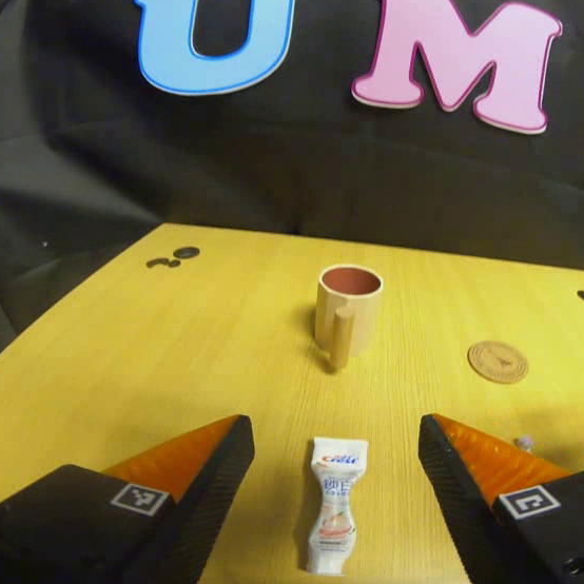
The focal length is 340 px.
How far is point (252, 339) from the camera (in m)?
0.42
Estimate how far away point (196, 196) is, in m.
0.65
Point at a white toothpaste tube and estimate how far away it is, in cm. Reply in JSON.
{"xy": [333, 505], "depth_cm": 20.2}
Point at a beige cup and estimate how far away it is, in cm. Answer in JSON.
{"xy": [345, 309], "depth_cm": 34.4}
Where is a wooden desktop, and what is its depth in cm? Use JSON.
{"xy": [140, 359], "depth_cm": 35.4}
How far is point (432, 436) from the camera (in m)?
0.12
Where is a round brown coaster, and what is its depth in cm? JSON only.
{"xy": [498, 361], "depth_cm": 41.1}
